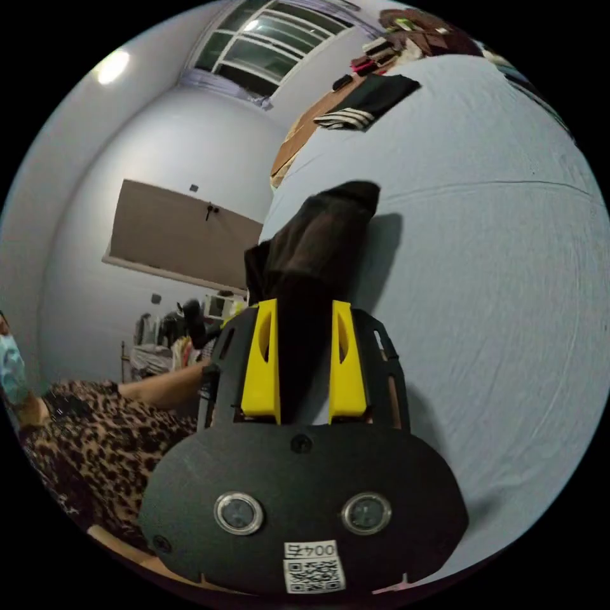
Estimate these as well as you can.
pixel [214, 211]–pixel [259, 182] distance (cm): 121
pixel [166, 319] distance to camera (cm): 142
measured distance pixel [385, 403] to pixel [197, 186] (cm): 288
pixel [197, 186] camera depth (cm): 180
